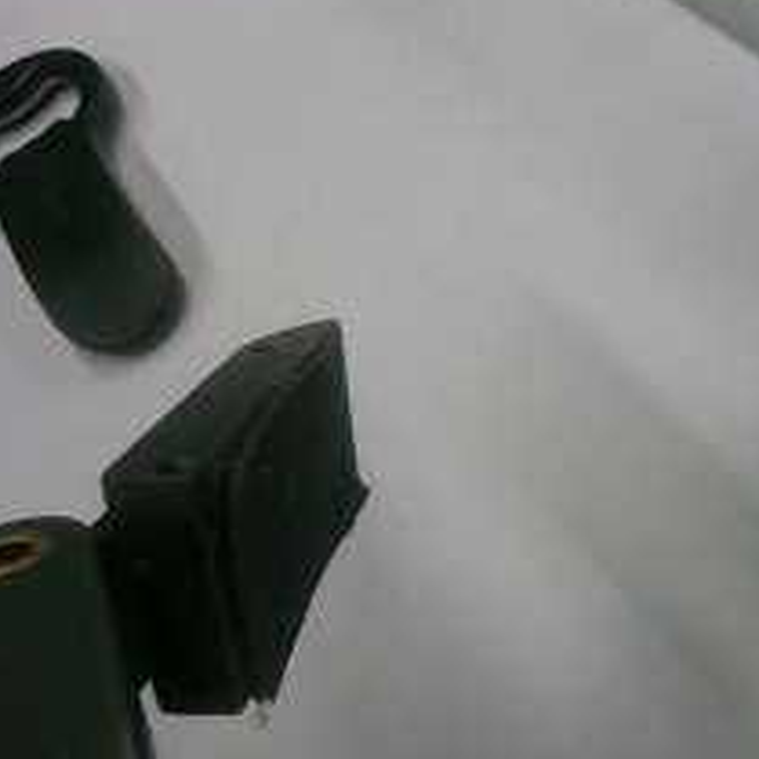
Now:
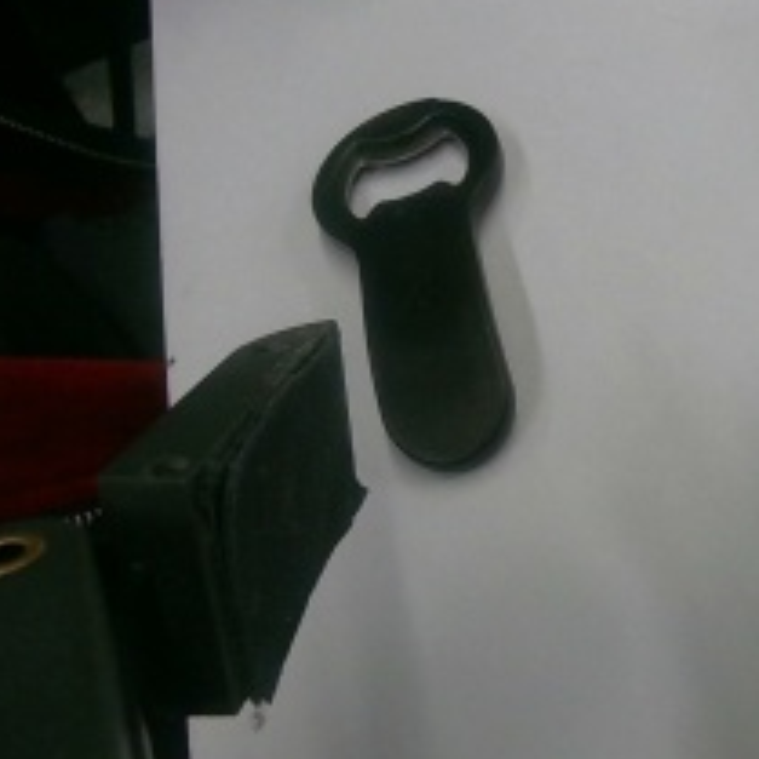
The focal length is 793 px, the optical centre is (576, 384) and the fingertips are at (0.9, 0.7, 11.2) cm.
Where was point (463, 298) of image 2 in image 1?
[104, 208]
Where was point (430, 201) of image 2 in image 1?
[51, 139]
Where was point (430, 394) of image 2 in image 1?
[91, 292]
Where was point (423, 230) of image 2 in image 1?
[49, 163]
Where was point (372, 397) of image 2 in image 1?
[41, 314]
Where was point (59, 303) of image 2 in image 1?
out of view
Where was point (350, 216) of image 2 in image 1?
out of view
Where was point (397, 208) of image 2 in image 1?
[21, 155]
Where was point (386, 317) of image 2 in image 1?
[36, 247]
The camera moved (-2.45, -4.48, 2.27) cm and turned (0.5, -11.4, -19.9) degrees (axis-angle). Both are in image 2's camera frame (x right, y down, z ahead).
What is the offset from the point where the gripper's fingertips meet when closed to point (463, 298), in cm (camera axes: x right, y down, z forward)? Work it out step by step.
Same point in image 1: (104, 208)
Lens distortion: small
Without the rotation = (104, 208) rotated by (-0.5, 11.4, 19.9) degrees = (372, 117)
Disparity in y = 117 - 298 = -181 px
Pixels from centre = 117 - 384 = -267 px
Depth = (focal length * move down - pixels from centre * move ahead) / disparity = (793 * (-4.48) - (-267) * 2.27) / (-181) = (-3552.64 - (-606.09)) / (-181) = -2946.55 / (-181) = 16.3 cm
Right of the camera = (x - centre x) * depth / focal length = (463 - 576) * 16.3 / 793 = -2.3 cm
Down from the camera = (y - centre y) * depth / focal length = (298 - 384) * 16.3 / 793 = -1.8 cm
From the fingertips = (right, down, depth) - fingertips = (-2.3, -1.8, 16.3) - (0.9, 0.7, 11.2) = (-3.2, -2.5, 5.1) cm
Between the fingers? no
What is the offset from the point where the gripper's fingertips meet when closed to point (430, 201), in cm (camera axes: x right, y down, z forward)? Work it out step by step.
Same point in image 1: (51, 139)
Lens distortion: small
Without the rotation = (51, 139) rotated by (-0.5, 11.4, 19.9) degrees = (351, 45)
Disparity in y = 45 - 201 = -156 px
Pixels from centre = 45 - 384 = -339 px
Depth = (focal length * move down - pixels from centre * move ahead) / disparity = (793 * (-4.48) - (-339) * 2.27) / (-156) = (-3552.64 - (-769.53)) / (-156) = -2783.11 / (-156) = 17.8 cm
Right of the camera = (x - centre x) * depth / focal length = (430 - 576) * 17.8 / 793 = -3.3 cm
Down from the camera = (y - centre y) * depth / focal length = (201 - 384) * 17.8 / 793 = -4.1 cm
From the fingertips = (right, down, depth) - fingertips = (-3.3, -4.1, 17.8) - (0.9, 0.7, 11.2) = (-4.2, -4.8, 6.6) cm
Between the fingers? no
